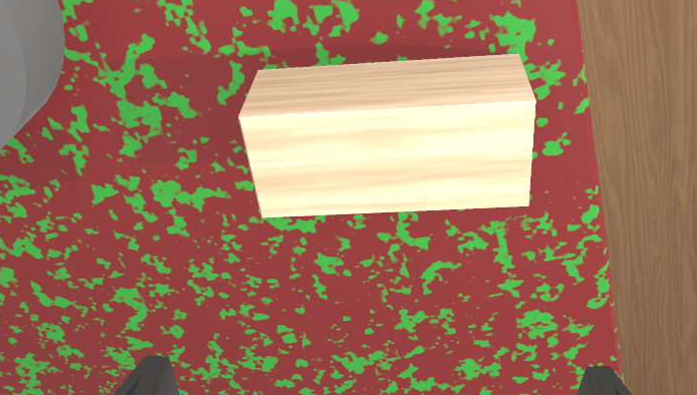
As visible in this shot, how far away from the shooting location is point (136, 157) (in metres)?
0.215

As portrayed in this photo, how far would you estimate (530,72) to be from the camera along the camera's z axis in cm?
18.7

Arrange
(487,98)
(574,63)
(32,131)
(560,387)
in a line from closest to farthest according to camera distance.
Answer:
(487,98), (574,63), (32,131), (560,387)

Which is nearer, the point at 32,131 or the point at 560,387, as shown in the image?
the point at 32,131

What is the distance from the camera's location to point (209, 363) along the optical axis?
0.276 metres

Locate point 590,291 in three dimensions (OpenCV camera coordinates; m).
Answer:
(0.090, 0.035, 0.237)

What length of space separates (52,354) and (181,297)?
2.81 inches

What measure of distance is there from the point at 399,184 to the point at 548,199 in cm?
6.5

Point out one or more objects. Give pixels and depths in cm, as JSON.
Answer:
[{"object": "block", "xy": [390, 136], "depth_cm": 16.9}]

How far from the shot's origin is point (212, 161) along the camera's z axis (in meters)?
0.214

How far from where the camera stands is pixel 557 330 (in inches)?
9.86

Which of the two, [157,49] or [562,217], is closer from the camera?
[157,49]

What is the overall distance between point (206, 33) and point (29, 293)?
139 mm

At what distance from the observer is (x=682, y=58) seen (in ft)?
3.159

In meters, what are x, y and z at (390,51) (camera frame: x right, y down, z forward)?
(0.012, -0.043, 0.186)

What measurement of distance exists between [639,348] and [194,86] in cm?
137.5

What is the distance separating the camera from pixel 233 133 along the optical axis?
0.678ft

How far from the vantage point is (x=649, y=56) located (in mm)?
965
